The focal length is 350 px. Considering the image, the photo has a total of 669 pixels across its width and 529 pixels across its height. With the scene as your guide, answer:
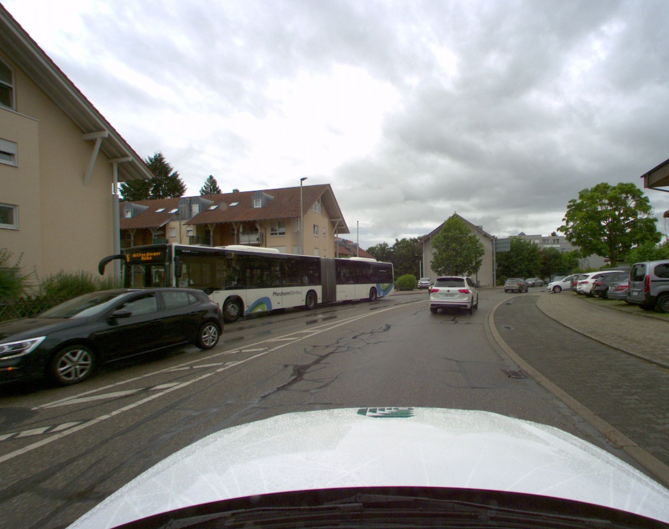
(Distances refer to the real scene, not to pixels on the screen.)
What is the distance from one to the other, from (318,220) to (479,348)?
37.2 m

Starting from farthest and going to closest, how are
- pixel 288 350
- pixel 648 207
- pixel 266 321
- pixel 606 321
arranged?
pixel 648 207 → pixel 266 321 → pixel 606 321 → pixel 288 350

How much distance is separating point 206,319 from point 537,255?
64.9m

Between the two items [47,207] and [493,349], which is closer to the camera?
[493,349]

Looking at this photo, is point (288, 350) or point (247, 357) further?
point (288, 350)

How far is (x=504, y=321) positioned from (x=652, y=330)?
168 inches

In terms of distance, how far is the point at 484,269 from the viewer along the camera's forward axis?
186 ft

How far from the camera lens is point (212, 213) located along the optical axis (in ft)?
144

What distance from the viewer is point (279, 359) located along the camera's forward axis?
22.4 ft

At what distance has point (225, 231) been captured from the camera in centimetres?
4443

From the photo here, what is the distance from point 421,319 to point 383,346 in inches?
215

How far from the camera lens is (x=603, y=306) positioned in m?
13.9

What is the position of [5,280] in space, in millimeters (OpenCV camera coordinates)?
(-11694, 614, 14173)

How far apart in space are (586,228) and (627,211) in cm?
751

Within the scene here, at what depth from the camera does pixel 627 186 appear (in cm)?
2926

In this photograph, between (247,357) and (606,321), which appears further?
(606,321)

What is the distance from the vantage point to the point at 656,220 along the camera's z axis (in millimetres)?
26833

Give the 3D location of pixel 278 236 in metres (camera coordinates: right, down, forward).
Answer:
(-5.97, -3.03, 39.62)

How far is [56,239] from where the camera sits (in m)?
19.5

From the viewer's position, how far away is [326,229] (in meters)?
45.6

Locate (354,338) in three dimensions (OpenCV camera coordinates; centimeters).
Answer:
(54, 189, 878)

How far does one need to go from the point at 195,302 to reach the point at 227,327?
3.36ft

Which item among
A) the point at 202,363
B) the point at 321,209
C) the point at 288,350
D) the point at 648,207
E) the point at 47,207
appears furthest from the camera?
the point at 321,209
